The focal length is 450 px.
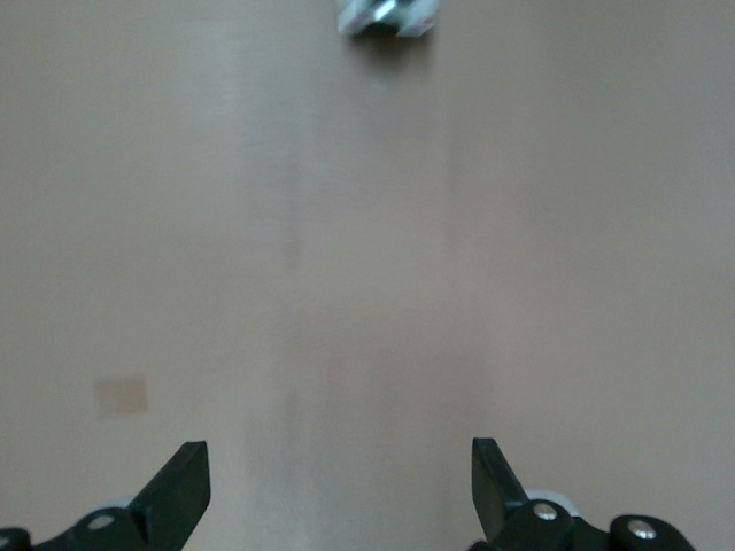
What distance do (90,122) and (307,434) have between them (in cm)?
22.9

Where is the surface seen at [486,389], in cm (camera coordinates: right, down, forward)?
(7.6, 7.2, 29.3)

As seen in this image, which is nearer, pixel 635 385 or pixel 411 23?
pixel 411 23

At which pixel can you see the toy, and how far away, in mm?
(387, 17), 267 mm

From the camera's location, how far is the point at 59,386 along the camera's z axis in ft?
0.87

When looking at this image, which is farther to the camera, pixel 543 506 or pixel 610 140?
pixel 610 140

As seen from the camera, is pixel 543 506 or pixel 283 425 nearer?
pixel 543 506

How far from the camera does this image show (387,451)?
28.8 cm

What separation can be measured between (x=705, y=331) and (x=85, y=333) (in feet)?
1.33

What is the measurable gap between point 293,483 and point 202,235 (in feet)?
0.55

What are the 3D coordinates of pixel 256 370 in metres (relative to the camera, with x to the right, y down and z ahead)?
(-0.071, 0.056, 0.277)

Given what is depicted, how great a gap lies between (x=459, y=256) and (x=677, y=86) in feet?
0.61

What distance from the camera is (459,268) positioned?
286 millimetres

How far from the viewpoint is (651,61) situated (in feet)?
0.96

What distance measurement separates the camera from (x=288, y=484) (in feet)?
0.93

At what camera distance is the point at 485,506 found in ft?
0.43

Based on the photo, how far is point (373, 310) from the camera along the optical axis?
282 mm

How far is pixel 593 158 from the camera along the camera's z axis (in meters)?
0.29
